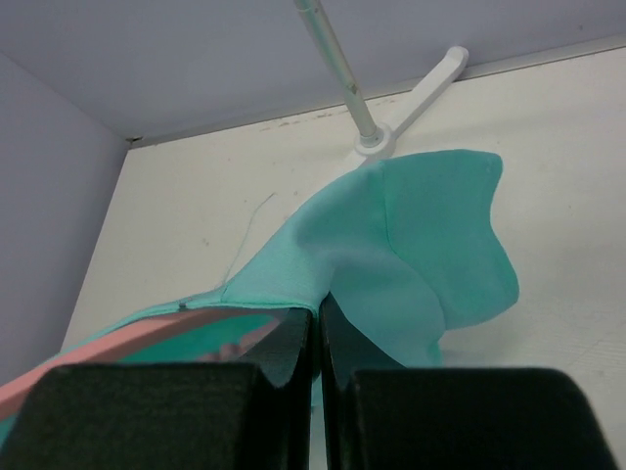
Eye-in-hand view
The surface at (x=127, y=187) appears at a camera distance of 83.2 centimetres.
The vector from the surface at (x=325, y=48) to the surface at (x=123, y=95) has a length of 55.5 centimetres.
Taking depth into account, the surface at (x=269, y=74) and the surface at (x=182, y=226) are 31.5 centimetres apart.
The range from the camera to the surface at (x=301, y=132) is 67.2 centimetres.
